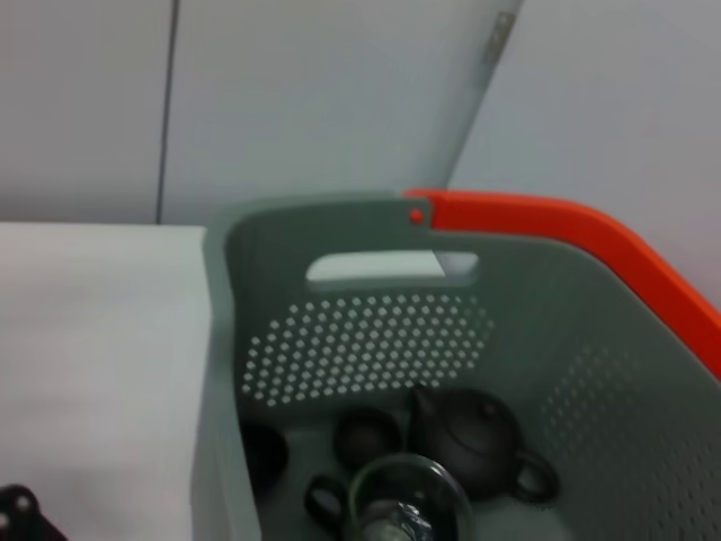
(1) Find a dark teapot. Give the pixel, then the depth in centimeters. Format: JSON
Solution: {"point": [479, 435], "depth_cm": 44}
